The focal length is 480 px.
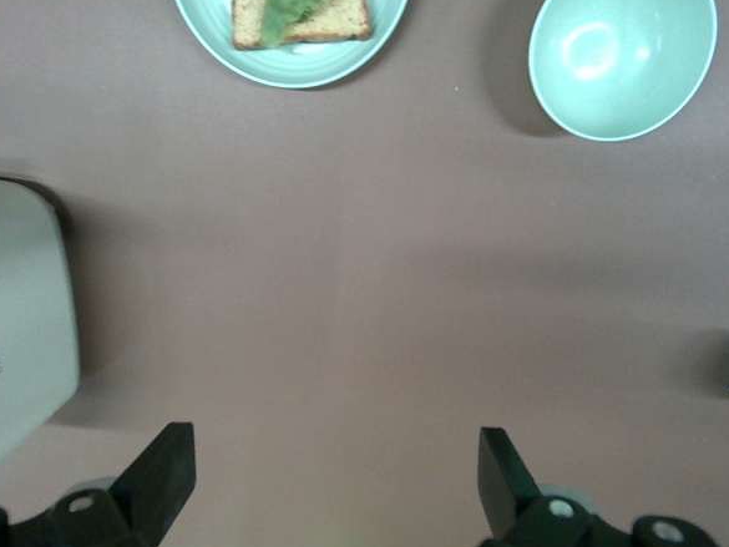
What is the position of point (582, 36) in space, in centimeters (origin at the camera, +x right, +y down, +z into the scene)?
(17.8, -19.4, 38.9)

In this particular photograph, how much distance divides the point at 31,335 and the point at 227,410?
20.9 centimetres

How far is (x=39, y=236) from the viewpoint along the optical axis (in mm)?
443

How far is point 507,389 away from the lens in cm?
51.8

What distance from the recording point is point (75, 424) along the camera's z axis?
567 mm

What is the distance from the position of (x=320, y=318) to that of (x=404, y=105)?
22.5cm

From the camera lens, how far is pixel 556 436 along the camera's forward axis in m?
0.535

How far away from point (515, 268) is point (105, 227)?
1.344ft

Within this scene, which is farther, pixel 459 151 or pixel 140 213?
pixel 140 213

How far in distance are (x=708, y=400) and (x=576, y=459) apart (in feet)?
0.496

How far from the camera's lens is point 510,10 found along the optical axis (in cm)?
39.8

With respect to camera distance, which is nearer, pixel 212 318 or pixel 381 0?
pixel 381 0

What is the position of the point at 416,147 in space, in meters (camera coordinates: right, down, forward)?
(0.048, -0.115, 0.439)

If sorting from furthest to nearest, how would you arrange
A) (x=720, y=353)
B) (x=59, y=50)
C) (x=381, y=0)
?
(x=720, y=353) > (x=59, y=50) > (x=381, y=0)

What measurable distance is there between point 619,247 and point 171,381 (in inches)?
19.31

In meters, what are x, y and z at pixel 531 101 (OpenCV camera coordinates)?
(0.147, -0.152, 0.421)

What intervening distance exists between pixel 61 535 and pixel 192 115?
1.347 ft

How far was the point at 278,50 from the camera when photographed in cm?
41.2

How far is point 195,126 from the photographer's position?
44.5cm

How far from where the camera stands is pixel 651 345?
1.612ft

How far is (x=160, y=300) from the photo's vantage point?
50.6 centimetres

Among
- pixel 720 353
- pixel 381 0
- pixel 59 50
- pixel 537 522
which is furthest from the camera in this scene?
pixel 720 353

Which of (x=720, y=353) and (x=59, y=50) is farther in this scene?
(x=720, y=353)
